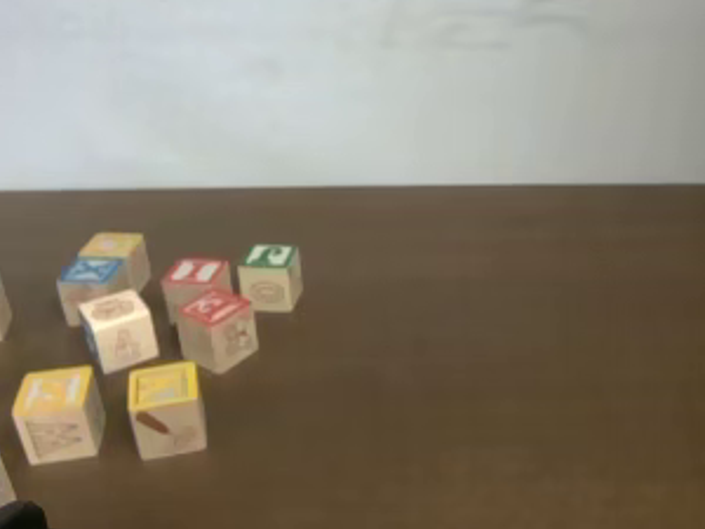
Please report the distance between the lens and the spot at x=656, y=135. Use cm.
Estimated at 60.2 cm.
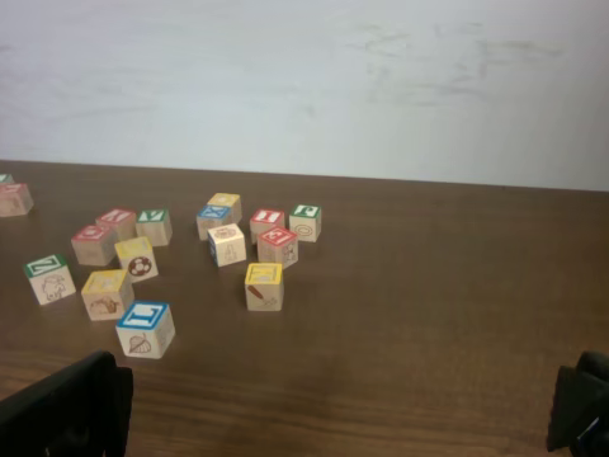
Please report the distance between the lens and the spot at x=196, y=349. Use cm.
Estimated at 32.9 cm.
